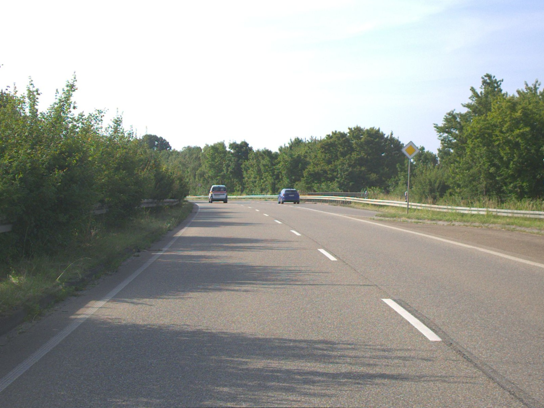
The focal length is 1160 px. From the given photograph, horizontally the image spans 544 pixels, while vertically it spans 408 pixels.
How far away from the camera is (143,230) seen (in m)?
29.7

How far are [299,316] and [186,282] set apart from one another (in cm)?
476

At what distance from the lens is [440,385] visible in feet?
28.8

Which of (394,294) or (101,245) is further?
(101,245)

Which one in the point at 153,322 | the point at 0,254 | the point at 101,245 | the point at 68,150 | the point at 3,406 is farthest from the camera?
the point at 101,245

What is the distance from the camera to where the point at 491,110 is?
6855cm

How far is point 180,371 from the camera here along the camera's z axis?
9349mm

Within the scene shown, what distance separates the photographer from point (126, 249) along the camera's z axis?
22.5m

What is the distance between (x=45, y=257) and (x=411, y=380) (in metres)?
11.0

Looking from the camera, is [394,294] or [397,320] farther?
[394,294]

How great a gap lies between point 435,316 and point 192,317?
9.04 ft

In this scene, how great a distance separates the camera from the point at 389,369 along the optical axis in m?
9.53

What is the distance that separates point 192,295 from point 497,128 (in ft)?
165

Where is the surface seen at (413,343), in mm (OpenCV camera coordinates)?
(1322, 1299, 10916)

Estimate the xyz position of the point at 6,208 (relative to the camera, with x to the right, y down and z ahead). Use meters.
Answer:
(-3.71, 0.06, 16.28)

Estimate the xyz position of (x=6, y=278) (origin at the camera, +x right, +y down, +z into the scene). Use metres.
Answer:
(-3.56, 0.99, 15.62)

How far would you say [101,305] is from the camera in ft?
47.1

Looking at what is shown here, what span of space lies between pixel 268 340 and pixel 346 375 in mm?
2113

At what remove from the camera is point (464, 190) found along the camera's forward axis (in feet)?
246

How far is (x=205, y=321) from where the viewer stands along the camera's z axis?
12.7 metres

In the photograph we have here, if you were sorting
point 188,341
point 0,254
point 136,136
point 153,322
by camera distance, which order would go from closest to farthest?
point 188,341, point 153,322, point 0,254, point 136,136

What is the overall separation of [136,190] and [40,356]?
19.0m

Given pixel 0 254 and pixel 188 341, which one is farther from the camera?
pixel 0 254
